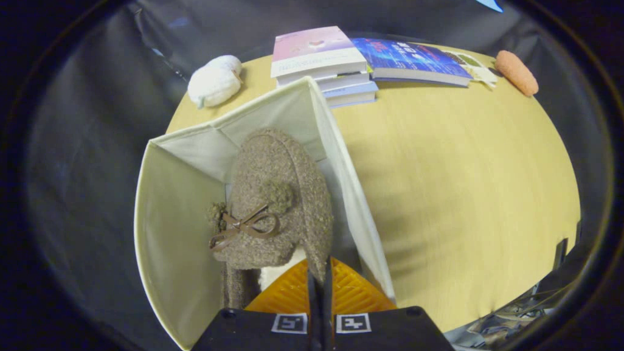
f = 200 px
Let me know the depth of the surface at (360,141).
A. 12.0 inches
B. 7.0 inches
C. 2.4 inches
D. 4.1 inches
A.
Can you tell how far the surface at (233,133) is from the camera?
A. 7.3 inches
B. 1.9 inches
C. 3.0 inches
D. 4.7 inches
A.
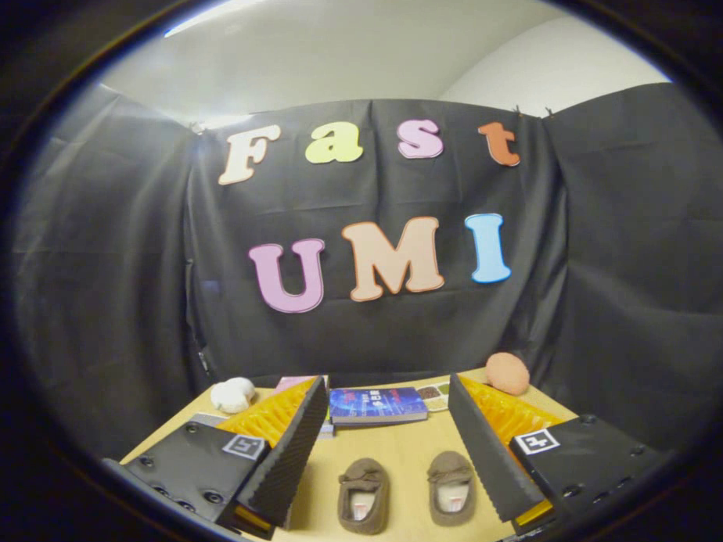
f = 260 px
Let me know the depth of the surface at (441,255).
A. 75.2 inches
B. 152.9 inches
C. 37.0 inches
C.
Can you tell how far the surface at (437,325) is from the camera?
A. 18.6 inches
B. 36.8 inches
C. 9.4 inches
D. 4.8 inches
B.
